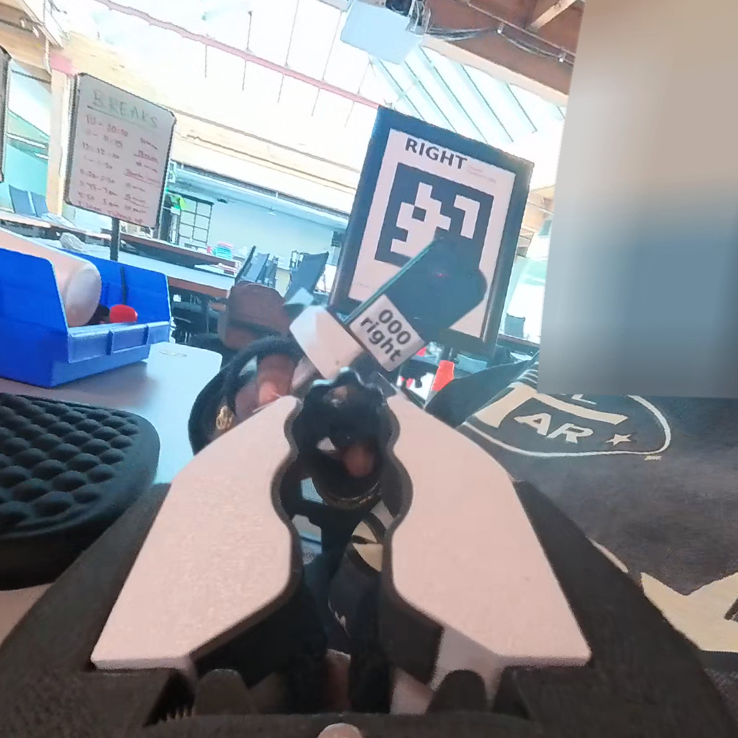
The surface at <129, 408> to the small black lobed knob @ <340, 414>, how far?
31.7 cm.
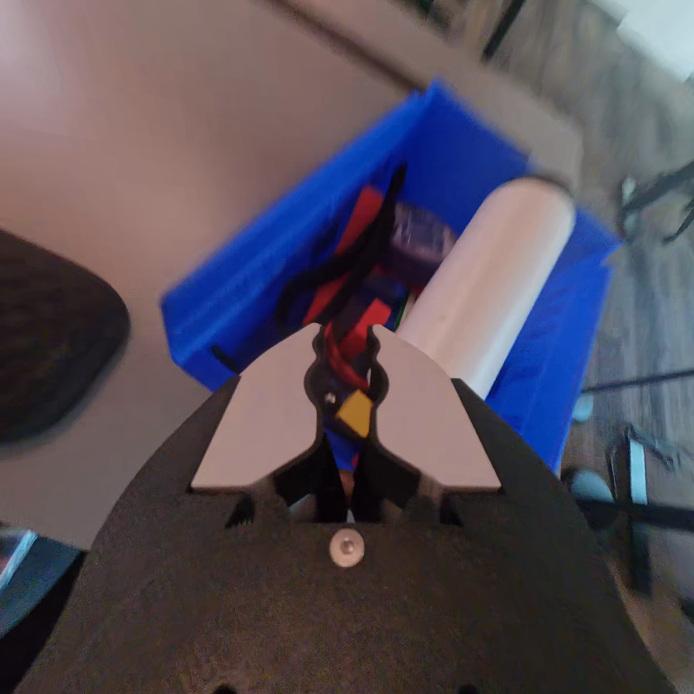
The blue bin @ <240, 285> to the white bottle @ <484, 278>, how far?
15.3 cm.
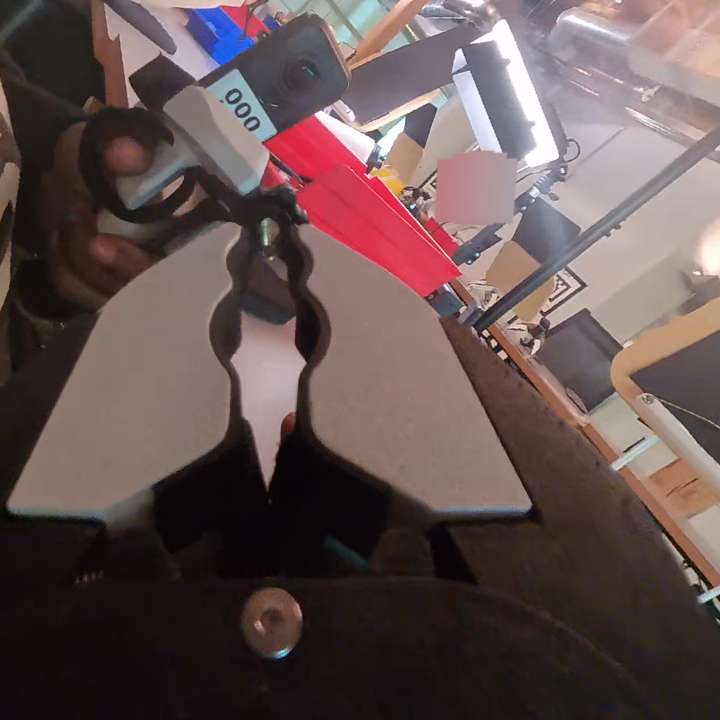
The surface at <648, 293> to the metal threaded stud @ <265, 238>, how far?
585.4 cm.
